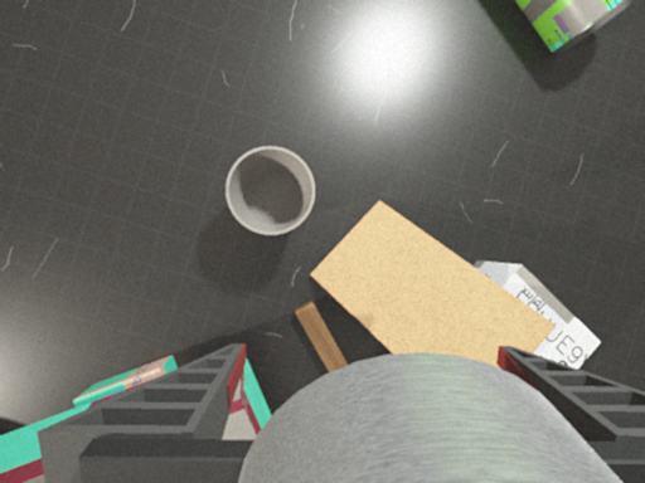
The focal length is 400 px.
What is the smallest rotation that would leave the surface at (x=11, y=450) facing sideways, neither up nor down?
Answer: 16 deg.
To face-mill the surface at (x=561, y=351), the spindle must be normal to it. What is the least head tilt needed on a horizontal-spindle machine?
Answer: 90 deg.
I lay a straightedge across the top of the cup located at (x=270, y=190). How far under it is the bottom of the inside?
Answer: 0.039 metres.
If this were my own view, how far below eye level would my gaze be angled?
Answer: 85 deg.
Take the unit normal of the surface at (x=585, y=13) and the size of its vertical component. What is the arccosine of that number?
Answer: 46 deg.
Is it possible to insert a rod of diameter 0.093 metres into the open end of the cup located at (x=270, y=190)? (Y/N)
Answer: N.
